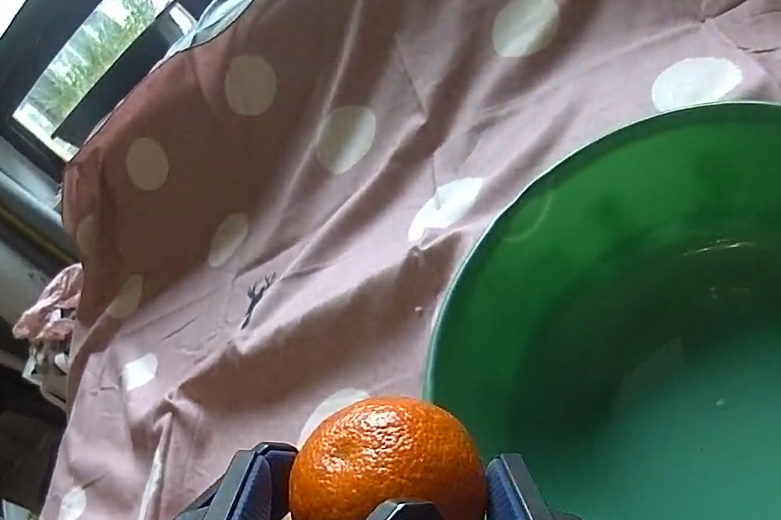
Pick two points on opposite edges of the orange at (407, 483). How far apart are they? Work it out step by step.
Actual size: about 4.2 cm
Opposite edges: (291, 473), (484, 490)
Size in pixels = sqrt((484 - 291)^2 + (490 - 473)^2) = 194 px
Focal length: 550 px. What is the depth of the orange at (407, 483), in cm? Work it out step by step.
Distance from the camera = focal length * actual size / size in pixels = 550 * 4.2 / 194 = 11.9 cm
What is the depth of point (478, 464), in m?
0.115
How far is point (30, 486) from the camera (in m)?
1.629
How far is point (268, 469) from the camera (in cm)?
11.6
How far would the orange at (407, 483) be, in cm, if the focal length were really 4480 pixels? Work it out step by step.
Distance from the camera = focal length * actual size / size in pixels = 4480 * 4.2 / 194 = 97.0 cm
